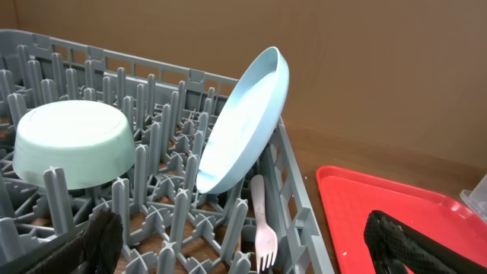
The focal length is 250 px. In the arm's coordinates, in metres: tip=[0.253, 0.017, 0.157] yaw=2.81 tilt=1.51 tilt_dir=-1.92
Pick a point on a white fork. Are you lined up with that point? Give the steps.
White fork: pixel (266, 237)
Going straight down, the gripper lands: below the picture
Error right in the picture ~ 0.057 m
Error up in the picture ~ 0.103 m
Picture right, in the arm's axes = (cos(yaw), sin(yaw)) = (cos(2.81), sin(2.81)) = (-0.946, 0.326)
Picture up, in the arm's axes = (-sin(yaw), cos(yaw)) = (-0.326, -0.946)
Move = error right * picture right + error up * picture up = 0.057 * (-0.946, 0.326) + 0.103 * (-0.326, -0.946) = (-0.087, -0.079) m
New position = tip + move = (0.253, 0.017) + (-0.087, -0.079) = (0.166, -0.062) m
Distance to move = sqrt((-0.087)**2 + (-0.079)**2) = 0.118 m
Lined up (within 0.02 m)? 0.118 >= 0.02, so no
